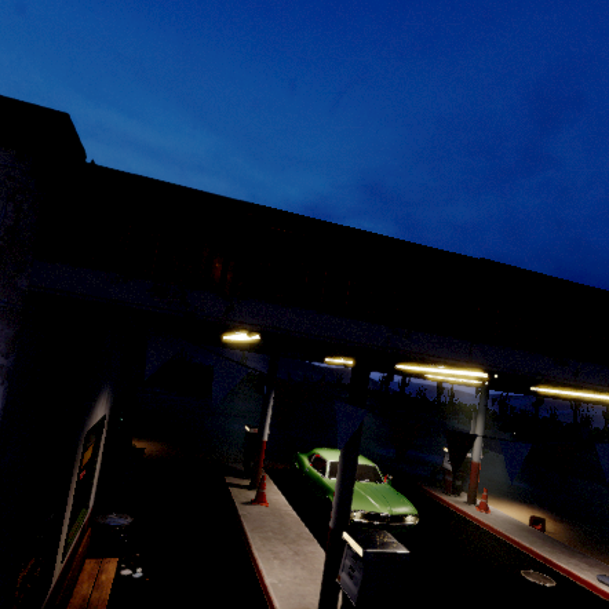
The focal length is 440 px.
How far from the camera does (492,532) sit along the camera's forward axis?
1217cm

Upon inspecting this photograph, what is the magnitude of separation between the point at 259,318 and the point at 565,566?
11186mm

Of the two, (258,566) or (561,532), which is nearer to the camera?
(258,566)

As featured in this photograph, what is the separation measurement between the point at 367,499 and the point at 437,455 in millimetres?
15769

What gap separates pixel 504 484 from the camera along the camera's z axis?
18.9 meters

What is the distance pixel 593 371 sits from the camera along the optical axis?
12.0 ft

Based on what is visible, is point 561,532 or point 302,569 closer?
point 302,569

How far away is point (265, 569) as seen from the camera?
294 inches

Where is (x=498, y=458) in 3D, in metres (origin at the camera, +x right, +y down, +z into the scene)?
(11.52, 9.21, 26.09)

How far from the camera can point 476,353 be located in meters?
3.35

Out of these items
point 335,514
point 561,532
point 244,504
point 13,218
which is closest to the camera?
point 13,218

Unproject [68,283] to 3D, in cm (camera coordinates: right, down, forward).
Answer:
(-140, -12, 258)

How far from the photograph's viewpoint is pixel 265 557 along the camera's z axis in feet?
26.0

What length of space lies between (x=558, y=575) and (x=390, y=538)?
6.95 metres

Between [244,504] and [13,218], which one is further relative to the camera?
[244,504]

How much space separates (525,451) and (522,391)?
45.2 feet

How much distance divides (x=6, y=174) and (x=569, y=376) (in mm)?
4217

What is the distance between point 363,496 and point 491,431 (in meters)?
39.7

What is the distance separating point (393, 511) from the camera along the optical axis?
991cm

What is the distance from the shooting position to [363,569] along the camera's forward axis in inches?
206

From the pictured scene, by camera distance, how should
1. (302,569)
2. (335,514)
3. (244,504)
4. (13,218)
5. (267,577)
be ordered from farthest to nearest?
(244,504), (302,569), (267,577), (335,514), (13,218)

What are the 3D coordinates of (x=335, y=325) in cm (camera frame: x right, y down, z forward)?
(21, 16, 304)

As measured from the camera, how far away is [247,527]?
925 centimetres
